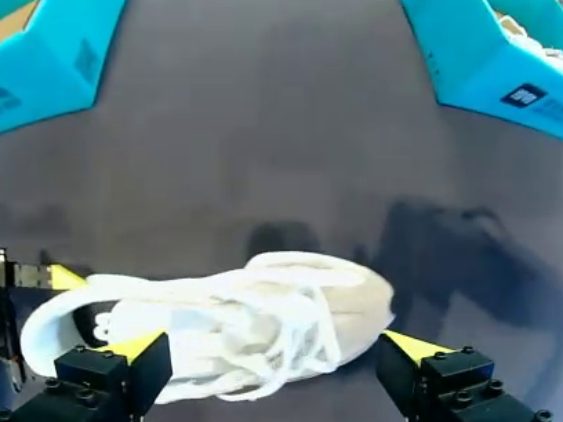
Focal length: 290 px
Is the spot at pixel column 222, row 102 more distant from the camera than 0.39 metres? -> no
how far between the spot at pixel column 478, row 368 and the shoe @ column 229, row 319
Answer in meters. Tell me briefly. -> Close to 0.141 metres.
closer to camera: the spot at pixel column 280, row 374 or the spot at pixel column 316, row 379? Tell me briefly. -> The spot at pixel column 280, row 374.
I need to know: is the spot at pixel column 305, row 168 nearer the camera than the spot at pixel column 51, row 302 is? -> no
